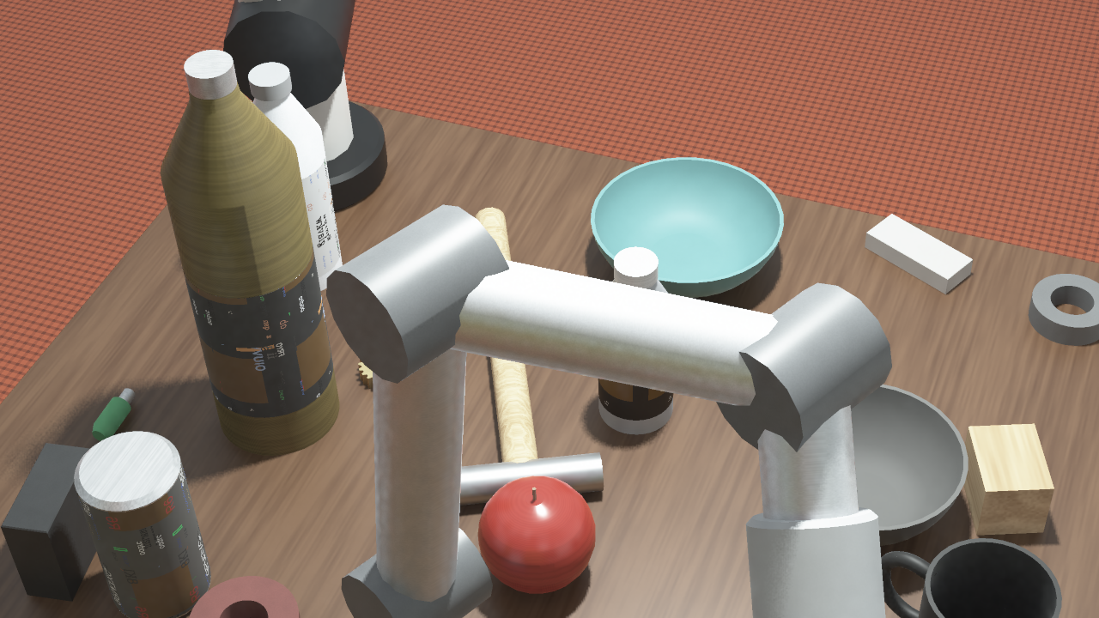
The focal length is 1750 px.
> Is the spot at [635, 228] set back farther from the camera than the can at [143, 524]? Return JSON.
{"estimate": true}
> Compute the depth of the block at [1007, 480] in camera coordinates. [millimetres] No need to be exact. Return JSON.
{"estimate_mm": 1157}
> What depth does the camera see the bowl at [690, 222] at? [millimetres] No need to be exact. Return JSON.
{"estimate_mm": 1416}
